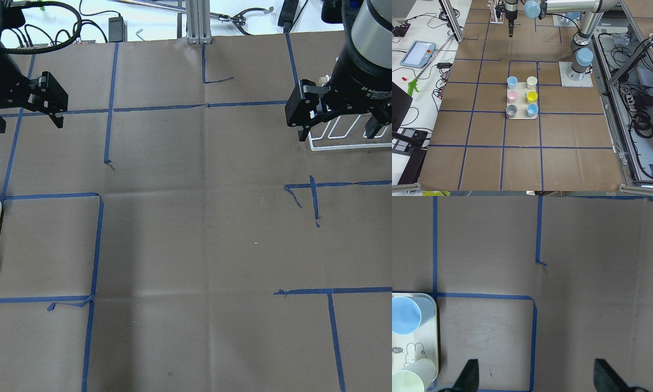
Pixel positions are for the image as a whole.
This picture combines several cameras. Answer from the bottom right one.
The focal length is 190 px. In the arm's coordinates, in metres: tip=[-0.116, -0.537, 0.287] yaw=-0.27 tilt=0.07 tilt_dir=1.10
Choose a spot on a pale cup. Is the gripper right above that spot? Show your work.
Pale cup: pixel (410, 381)
Going straight down, the gripper lands at: (527, 313)
Offset right in the picture ≈ -0.281 m
Offset up in the picture ≈ -0.155 m
Picture right, in the arm's axes = (cos(yaw), sin(yaw)) = (cos(-0.27), sin(-0.27)) = (0.964, -0.267)
Picture up, in the arm's axes = (-sin(yaw), cos(yaw)) = (0.267, 0.964)
Move = offset right × picture right + offset up × picture up = -0.281 × (0.964, -0.267) + (-0.155) × (0.267, 0.964) = (-0.312, -0.074) m
Target = tip + move = (-0.116, -0.537) + (-0.312, -0.074) = (-0.428, -0.611) m
Length of the move = √((-0.312)² + (-0.074)²) = 0.321 m
Lined up (within 0.02 m)? 0.321 ≥ 0.02, so no
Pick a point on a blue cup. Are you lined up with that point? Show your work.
Blue cup: pixel (406, 314)
Going straight down, the gripper lands at: (527, 313)
Offset right in the picture ≈ -0.278 m
Offset up in the picture ≈ 0.005 m
Picture right, in the arm's axes = (cos(yaw), sin(yaw)) = (cos(-0.27), sin(-0.27)) = (0.964, -0.267)
Picture up, in the arm's axes = (-sin(yaw), cos(yaw)) = (0.267, 0.964)
Move = offset right × picture right + offset up × picture up = -0.278 × (0.964, -0.267) + 0.005 × (0.267, 0.964) = (-0.267, 0.079) m
Target = tip + move = (-0.116, -0.537) + (-0.267, 0.079) = (-0.383, -0.458) m
Length of the move = √((-0.267)² + 0.079²) = 0.278 m
Lined up (within 0.02 m)? 0.278 ≥ 0.02, so no
